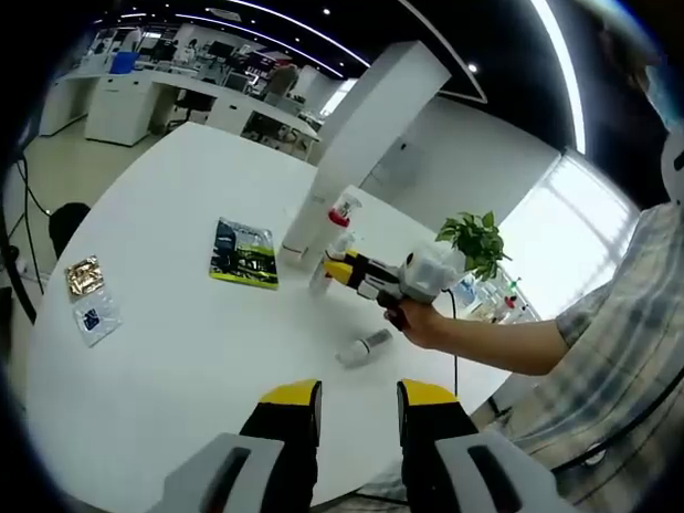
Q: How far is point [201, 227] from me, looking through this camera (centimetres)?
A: 36.5
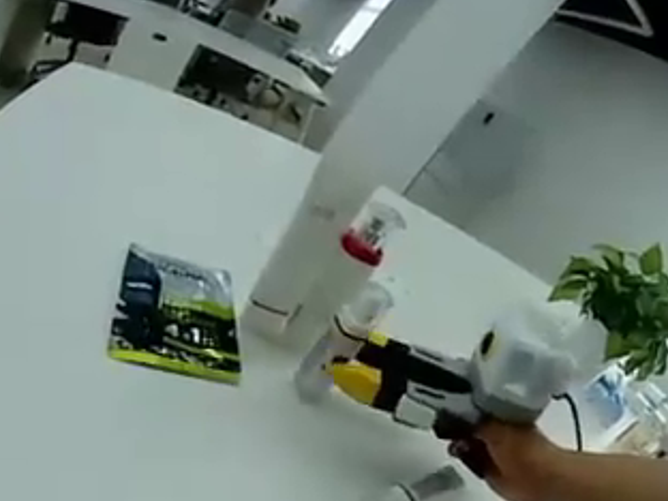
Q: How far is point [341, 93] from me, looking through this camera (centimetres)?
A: 296.5
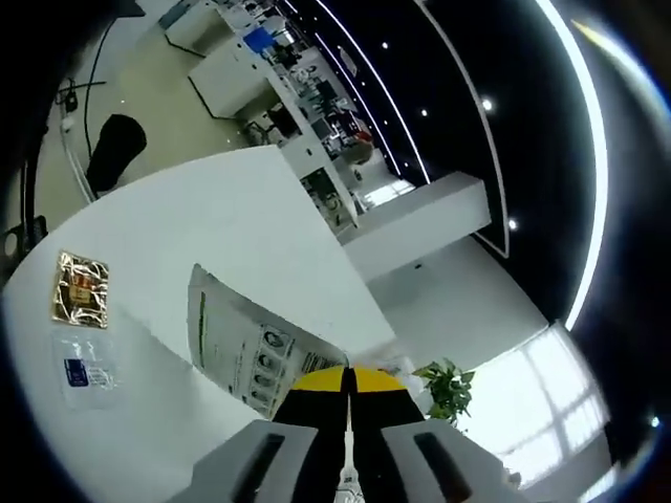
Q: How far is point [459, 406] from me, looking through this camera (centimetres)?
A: 85.5
